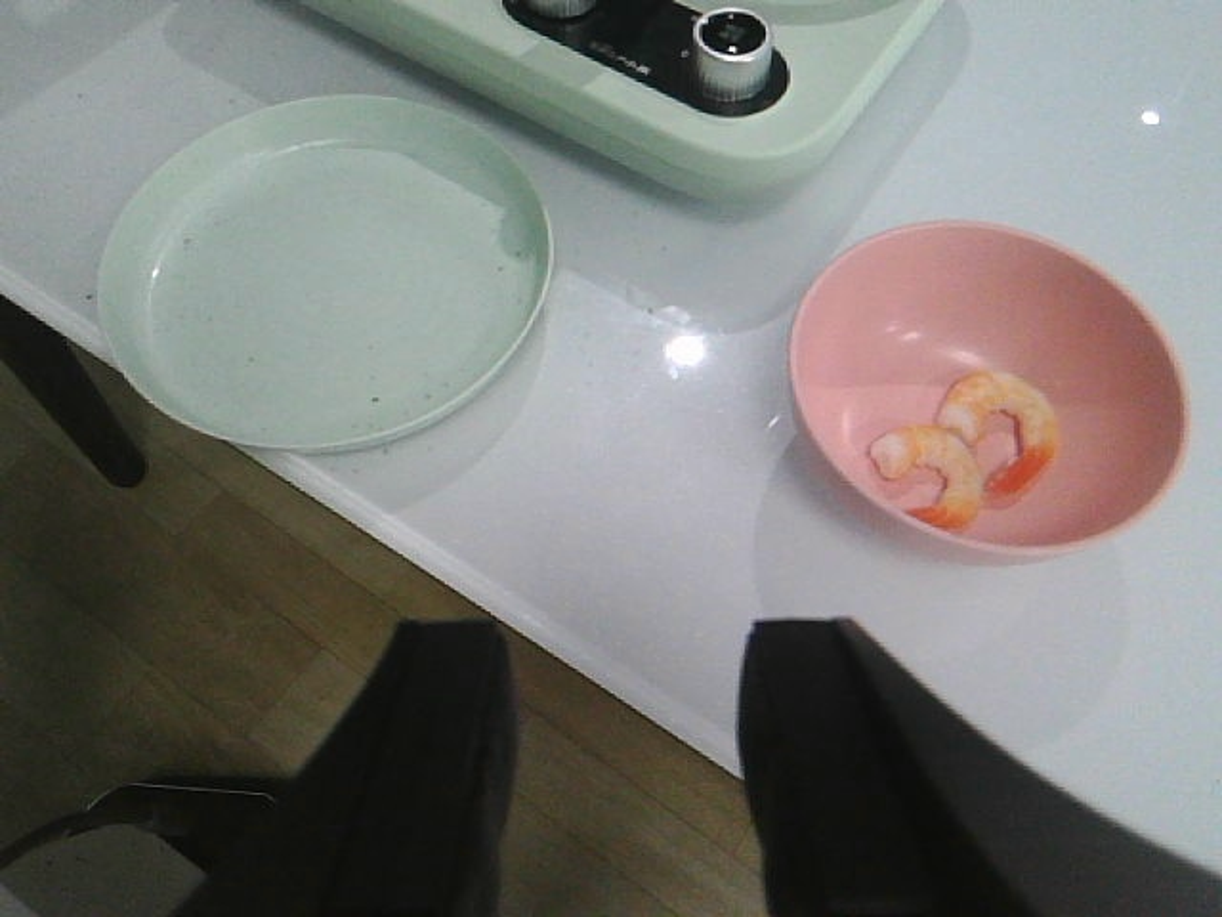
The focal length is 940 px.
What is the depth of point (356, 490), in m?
0.364
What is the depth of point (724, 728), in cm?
32.5
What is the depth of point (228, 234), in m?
0.420
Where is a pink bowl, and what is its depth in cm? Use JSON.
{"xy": [927, 304], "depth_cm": 37.0}
